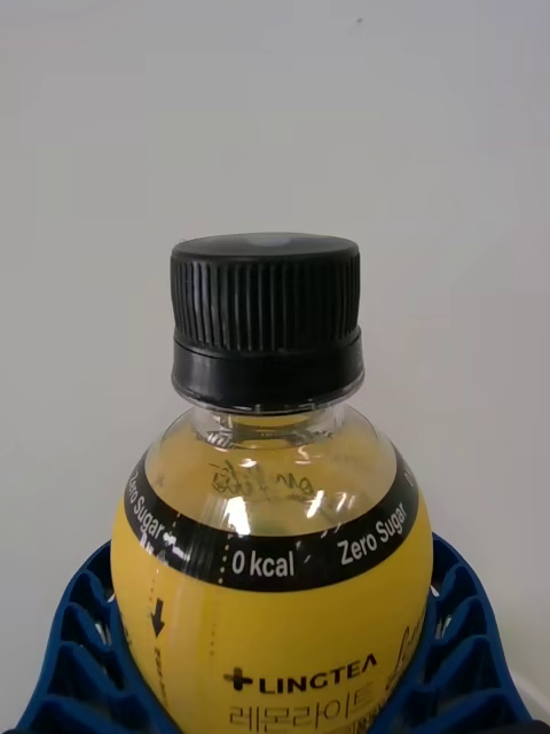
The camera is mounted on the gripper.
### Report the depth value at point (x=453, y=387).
242 millimetres

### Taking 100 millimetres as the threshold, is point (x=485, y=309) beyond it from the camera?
yes

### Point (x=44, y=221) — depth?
236 millimetres

